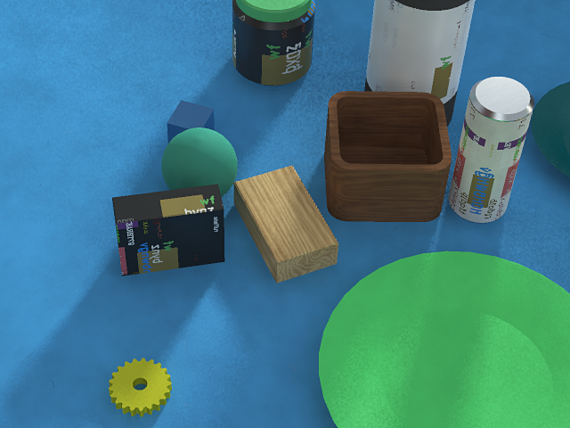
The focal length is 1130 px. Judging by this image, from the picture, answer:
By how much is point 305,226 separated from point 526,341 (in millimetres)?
206

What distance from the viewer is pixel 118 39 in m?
1.158

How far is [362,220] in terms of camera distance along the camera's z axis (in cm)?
100.5

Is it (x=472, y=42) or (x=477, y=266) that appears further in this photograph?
(x=472, y=42)

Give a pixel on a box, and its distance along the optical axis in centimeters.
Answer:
(169, 229), 92.4 centimeters

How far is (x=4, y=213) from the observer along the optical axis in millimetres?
999

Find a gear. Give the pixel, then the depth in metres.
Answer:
[143,397], 0.870 metres

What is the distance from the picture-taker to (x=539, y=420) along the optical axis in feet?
2.860

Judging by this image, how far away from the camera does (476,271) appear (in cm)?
95.3

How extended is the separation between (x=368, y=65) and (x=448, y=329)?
27.4 centimetres

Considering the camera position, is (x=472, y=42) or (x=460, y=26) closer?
(x=460, y=26)

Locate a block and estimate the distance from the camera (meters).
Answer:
(285,224), 0.962 meters

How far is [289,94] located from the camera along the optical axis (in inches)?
43.76

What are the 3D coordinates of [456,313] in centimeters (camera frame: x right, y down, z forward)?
(14.2, 8.2, 93.7)

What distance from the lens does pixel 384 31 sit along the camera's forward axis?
1000 millimetres

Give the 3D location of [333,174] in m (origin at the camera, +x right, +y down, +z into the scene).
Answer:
(0.042, -0.034, 0.973)

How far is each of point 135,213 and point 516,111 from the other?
0.317m

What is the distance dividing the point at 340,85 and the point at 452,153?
138mm

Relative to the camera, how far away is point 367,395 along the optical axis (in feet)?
2.875
